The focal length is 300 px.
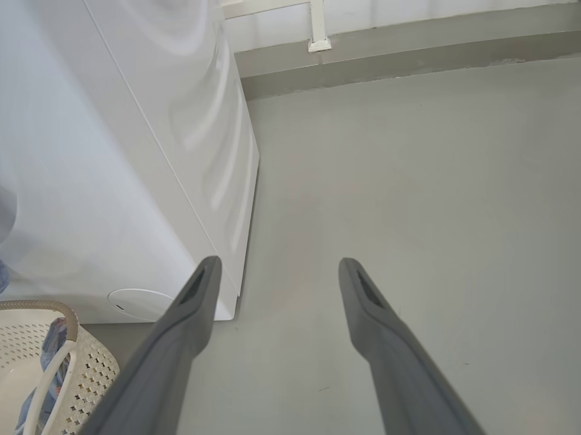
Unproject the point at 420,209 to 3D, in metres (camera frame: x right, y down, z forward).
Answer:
(0.217, -0.012, 0.501)

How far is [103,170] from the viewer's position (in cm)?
21.0

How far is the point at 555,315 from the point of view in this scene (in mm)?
361

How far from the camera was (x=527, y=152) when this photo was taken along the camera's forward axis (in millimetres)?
543

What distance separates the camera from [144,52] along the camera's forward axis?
231mm

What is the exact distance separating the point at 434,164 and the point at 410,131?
0.12m

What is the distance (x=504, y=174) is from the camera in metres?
0.52

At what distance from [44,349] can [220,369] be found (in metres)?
0.21

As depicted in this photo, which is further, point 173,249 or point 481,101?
point 481,101

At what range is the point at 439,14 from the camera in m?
0.86

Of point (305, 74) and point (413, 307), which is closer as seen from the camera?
point (413, 307)

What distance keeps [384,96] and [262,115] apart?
0.32 m

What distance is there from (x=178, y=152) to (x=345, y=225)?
1.029 ft

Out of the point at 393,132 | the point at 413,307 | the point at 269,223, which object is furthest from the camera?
the point at 393,132

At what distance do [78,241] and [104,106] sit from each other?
0.16m

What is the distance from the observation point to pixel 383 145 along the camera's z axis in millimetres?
625

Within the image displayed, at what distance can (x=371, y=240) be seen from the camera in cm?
48.0

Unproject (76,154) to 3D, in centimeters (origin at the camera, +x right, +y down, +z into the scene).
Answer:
(-15.3, -4.5, 19.9)

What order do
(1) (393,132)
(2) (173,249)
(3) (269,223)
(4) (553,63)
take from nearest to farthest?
(2) (173,249) < (3) (269,223) < (1) (393,132) < (4) (553,63)

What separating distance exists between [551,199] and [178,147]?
1.812ft

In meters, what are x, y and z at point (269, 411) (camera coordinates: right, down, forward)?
(-0.024, 0.234, 0.349)

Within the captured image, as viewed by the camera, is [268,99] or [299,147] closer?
[299,147]

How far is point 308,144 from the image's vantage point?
67.5 cm
